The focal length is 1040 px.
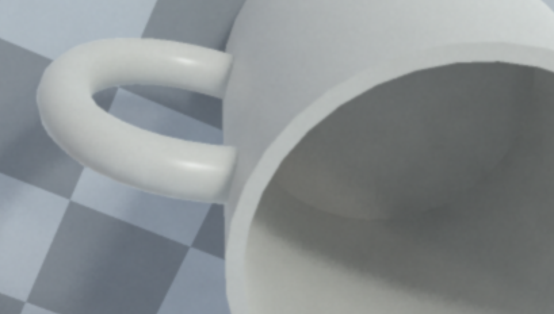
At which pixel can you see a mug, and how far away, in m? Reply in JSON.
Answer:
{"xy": [416, 192], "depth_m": 0.260}

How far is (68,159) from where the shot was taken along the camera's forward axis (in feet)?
0.84

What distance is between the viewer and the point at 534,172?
0.24m

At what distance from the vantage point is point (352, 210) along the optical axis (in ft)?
0.86

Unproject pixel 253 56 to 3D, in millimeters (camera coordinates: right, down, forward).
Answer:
(-5, -20, 202)

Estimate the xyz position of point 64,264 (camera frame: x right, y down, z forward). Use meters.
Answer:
(-0.055, 0.028, 0.268)

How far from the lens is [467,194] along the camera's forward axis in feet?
0.85

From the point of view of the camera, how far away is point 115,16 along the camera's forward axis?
9.52 inches

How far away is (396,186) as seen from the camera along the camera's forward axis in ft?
0.85

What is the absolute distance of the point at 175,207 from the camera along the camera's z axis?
0.862ft

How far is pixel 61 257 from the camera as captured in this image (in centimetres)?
26.7
